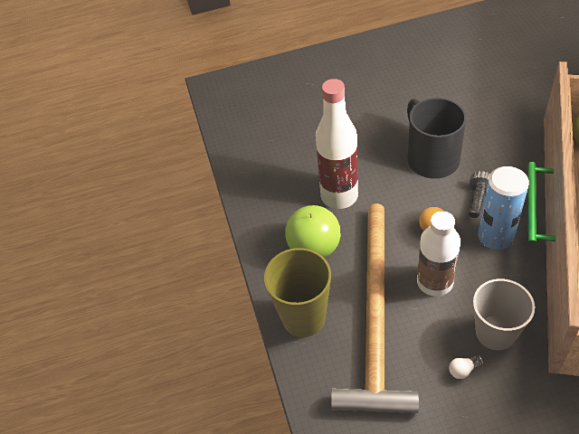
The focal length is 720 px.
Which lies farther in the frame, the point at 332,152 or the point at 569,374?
the point at 332,152

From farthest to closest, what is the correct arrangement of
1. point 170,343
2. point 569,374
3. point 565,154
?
point 170,343
point 565,154
point 569,374

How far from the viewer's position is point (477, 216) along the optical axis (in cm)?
108.6

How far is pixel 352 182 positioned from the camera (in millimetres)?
1102

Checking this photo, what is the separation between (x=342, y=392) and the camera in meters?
0.925

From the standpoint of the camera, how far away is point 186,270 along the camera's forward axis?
2054mm

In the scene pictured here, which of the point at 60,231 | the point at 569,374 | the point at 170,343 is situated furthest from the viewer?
the point at 60,231

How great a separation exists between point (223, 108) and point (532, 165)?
21.64 inches

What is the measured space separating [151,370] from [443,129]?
1.069 m

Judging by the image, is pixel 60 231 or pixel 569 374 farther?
pixel 60 231

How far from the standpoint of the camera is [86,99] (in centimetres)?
254.2

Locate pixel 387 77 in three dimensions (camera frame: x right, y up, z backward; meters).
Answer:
(0.179, 0.255, -1.317)

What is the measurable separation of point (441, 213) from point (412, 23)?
59.7 cm

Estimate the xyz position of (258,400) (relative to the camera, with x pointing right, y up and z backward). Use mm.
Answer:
(-78, -456, -1796)

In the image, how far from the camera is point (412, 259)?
1.071 metres

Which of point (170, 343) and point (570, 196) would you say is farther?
point (170, 343)

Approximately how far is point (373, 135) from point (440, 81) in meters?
0.177

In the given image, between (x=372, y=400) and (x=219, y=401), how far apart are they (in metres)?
0.958

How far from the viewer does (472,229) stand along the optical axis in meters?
1.094

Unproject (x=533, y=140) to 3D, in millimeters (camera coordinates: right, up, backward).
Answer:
(403, 126, -1192)

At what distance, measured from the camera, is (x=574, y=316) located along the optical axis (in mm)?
837

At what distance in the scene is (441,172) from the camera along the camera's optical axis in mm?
1149

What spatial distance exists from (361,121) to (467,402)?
0.530 m
